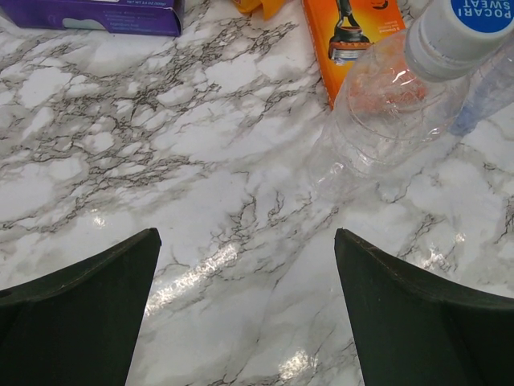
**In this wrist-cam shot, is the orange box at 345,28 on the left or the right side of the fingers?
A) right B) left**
A

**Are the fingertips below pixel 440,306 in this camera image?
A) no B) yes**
A

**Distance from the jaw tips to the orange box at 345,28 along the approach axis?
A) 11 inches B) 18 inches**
A

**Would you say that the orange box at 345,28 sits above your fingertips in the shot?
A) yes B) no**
A

